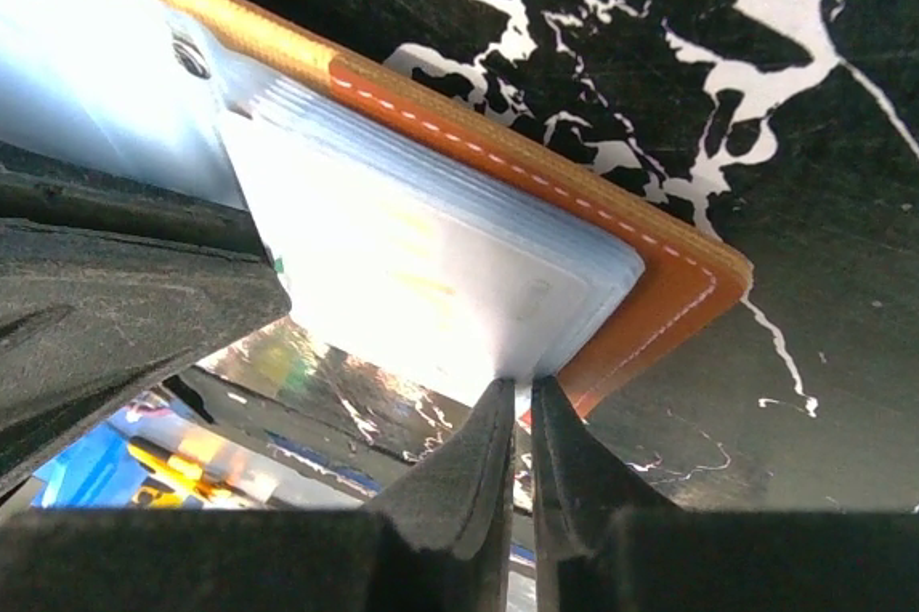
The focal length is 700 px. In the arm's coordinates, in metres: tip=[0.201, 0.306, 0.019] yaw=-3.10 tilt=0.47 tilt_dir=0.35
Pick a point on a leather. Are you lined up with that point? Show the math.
Leather: at (696, 277)
Spot straight below the gripper: (534, 361)
Gap right in the picture ≈ 0.025 m
Gap up in the picture ≈ 0.058 m
Picture right, in the arm's axes = (cos(yaw), sin(yaw)) = (cos(-3.10), sin(-3.10)) = (-0.999, -0.042)
Picture up, in the arm's axes = (-sin(yaw), cos(yaw)) = (0.042, -0.999)
Move = gap right × picture right + gap up × picture up = 0.025 × (-0.999, -0.042) + 0.058 × (0.042, -0.999) = (-0.023, -0.059) m
Target = tip + move = (0.201, 0.306) + (-0.023, -0.059) = (0.178, 0.247) m
Length of the move = √((-0.023)² + (-0.059)²) = 0.063 m
Lined up (within 0.02 m)? 0.063 ≥ 0.02, so no
